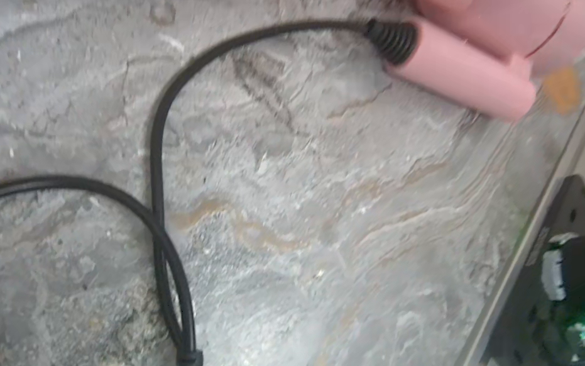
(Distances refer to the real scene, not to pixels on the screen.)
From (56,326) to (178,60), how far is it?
0.400ft

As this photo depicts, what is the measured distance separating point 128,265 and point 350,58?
178mm

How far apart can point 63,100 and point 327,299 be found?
0.491 ft

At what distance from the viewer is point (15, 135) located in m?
0.15

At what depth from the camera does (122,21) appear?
0.627 feet

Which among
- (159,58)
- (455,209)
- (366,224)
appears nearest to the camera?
(159,58)

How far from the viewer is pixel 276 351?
0.19m

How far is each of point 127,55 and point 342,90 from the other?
0.12m

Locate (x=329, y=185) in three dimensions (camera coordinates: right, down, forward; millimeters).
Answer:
(19, 2, 236)

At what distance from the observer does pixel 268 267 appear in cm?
20.2

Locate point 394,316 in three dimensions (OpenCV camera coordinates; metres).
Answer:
(0.057, 0.072, 0.240)

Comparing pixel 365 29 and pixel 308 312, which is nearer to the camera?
pixel 308 312

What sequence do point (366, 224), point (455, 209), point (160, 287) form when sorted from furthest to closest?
point (455, 209), point (366, 224), point (160, 287)

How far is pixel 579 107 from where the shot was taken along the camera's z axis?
0.44 m

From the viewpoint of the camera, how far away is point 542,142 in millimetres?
384

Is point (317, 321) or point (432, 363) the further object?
point (432, 363)

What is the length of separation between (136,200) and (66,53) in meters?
0.07

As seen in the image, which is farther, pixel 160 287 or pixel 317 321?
pixel 317 321

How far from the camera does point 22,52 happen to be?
0.16 m

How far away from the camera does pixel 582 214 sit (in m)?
0.37

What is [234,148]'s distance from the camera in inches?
8.16

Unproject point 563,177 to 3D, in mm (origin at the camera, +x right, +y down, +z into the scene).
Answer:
(233, -2, 390)

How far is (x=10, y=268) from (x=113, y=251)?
3.6 centimetres
